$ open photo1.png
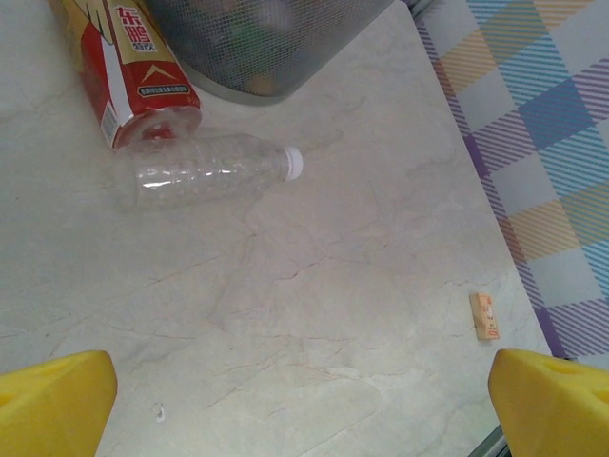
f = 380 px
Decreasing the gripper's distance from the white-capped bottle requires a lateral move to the left.
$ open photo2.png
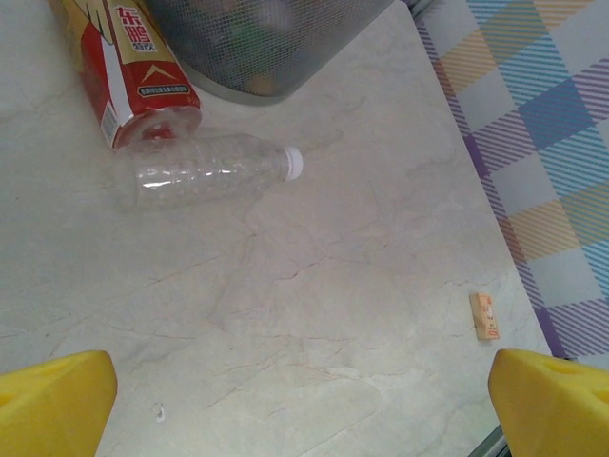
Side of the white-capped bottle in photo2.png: left.
